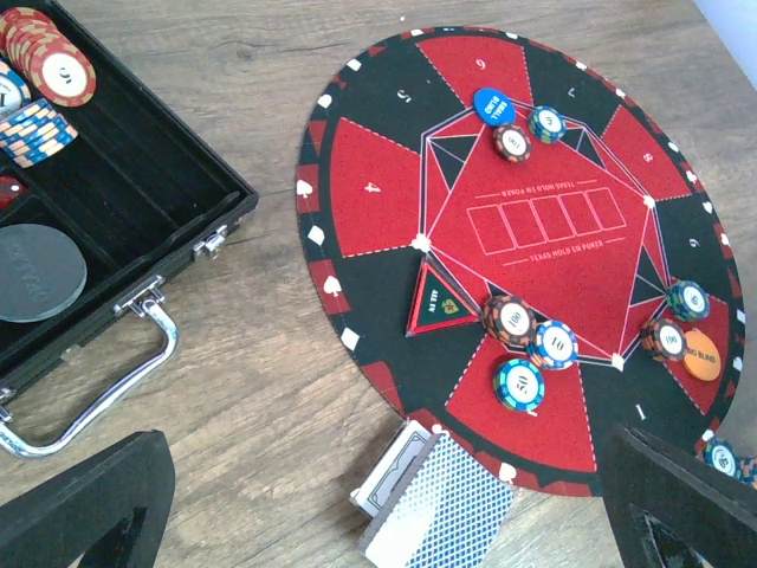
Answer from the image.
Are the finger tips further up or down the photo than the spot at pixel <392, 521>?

up

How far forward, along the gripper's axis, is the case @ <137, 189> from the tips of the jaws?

23.5 cm

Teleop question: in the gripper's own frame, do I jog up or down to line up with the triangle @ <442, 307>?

down

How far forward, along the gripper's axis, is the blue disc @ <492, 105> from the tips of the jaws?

43.3 cm

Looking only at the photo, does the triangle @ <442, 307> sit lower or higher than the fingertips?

higher

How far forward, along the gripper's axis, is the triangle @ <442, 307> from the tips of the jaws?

25.5 cm

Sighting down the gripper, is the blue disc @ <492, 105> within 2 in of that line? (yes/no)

no

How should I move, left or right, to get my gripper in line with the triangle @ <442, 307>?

right

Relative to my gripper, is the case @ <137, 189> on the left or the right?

left

